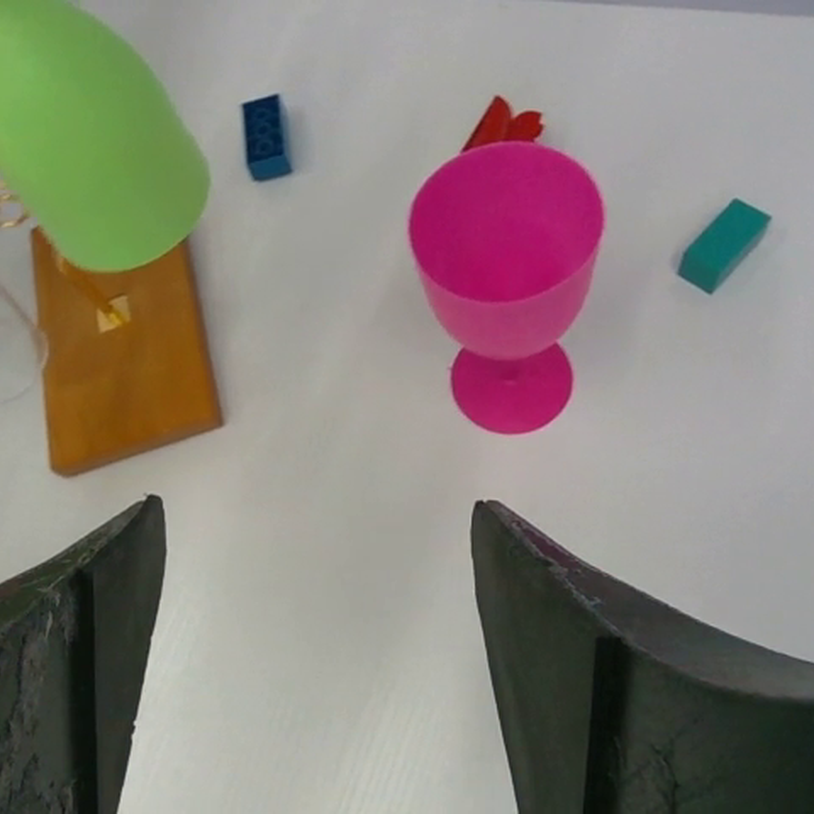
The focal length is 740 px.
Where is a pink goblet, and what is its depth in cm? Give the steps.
Position in the image: (507, 211)
Edge pixels: (418, 269), (583, 301)
Size in pixels = √((583 - 418)² + (301 - 269)²) = 168 px
True size ≈ 7.4 cm
Depth = focal length × true size / size in pixels = 740 × 7.4 / 168 = 32.6 cm
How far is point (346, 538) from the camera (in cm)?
44.7
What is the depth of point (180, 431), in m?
0.48
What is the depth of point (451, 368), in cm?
47.0
